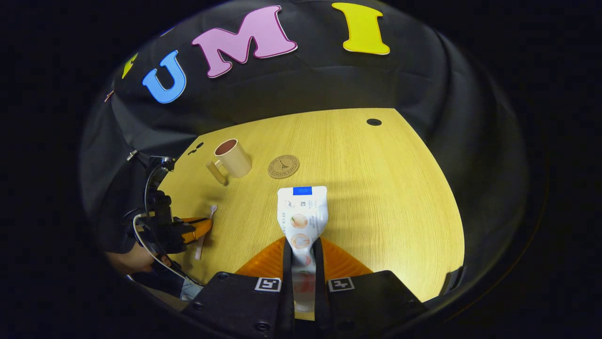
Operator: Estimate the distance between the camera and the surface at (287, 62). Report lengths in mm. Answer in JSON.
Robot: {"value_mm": 388}
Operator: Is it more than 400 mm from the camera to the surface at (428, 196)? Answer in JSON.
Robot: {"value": false}
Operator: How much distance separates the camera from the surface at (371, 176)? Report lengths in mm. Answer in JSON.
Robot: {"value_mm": 313}
